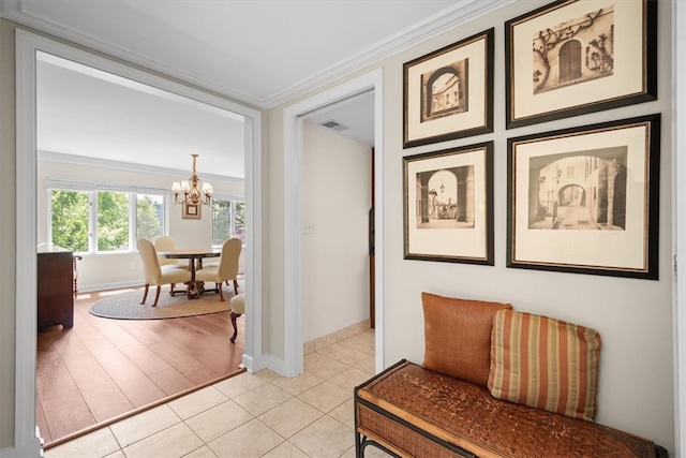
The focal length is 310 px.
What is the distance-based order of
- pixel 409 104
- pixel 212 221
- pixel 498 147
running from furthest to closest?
pixel 212 221
pixel 409 104
pixel 498 147

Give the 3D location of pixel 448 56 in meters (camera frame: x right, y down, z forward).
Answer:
(0.60, -0.98, 1.78)

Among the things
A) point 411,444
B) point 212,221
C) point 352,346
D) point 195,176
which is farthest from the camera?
point 212,221

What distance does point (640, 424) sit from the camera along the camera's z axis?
4.12 ft

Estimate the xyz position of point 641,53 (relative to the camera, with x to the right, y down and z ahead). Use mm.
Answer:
(1188, -700, 1245)

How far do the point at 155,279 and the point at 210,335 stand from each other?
5.88ft

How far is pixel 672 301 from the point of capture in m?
1.18

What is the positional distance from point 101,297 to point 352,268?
15.9ft

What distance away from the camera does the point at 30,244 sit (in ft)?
5.68

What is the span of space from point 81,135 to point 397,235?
4.87 metres

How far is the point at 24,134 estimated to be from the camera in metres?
1.70

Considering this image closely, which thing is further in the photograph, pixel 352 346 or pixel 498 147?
pixel 352 346

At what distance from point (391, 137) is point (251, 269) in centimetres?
167

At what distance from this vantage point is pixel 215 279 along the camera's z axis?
5164mm

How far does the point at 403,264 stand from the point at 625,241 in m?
1.06

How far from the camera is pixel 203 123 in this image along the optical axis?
392 centimetres

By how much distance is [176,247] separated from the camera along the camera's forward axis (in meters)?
7.07

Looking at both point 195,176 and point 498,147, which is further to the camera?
point 195,176

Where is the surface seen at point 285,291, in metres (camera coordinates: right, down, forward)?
(-0.50, 0.54, 2.71)

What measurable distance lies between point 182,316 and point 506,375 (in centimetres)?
426

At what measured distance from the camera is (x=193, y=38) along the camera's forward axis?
1.93 meters

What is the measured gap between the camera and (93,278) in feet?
20.1

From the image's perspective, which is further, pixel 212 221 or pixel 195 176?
pixel 212 221
